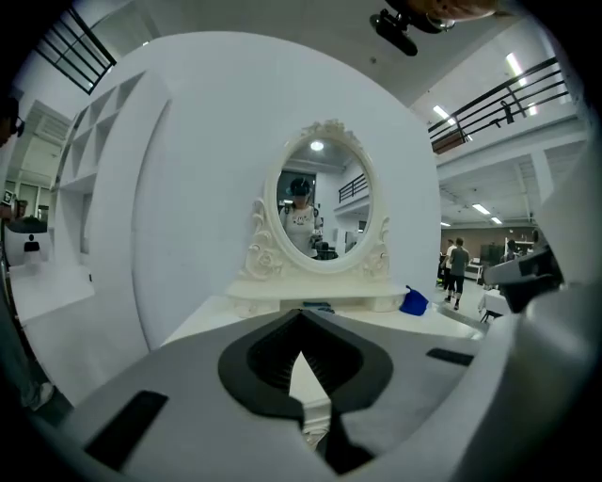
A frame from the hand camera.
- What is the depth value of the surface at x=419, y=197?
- 71.0 cm
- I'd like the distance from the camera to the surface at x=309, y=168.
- 59.5 cm
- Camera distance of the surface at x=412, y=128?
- 71.1 cm
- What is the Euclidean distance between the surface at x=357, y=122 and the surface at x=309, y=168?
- 43.3 cm
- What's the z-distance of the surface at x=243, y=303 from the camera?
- 42.4 cm
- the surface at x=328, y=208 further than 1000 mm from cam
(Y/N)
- N
